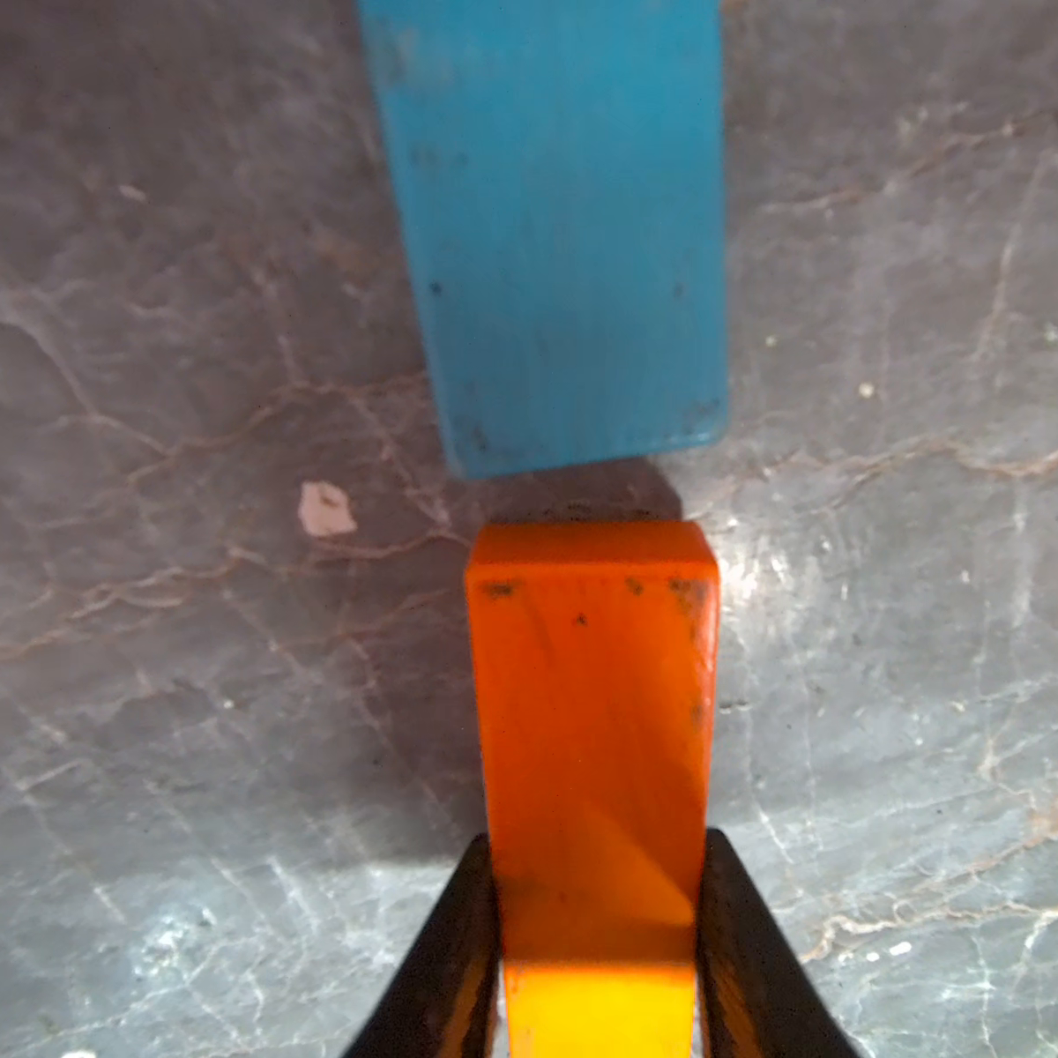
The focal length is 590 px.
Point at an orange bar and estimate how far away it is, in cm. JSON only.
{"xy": [590, 600], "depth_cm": 6.6}
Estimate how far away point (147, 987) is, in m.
0.103
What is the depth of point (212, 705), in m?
0.084
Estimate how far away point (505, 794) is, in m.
0.075
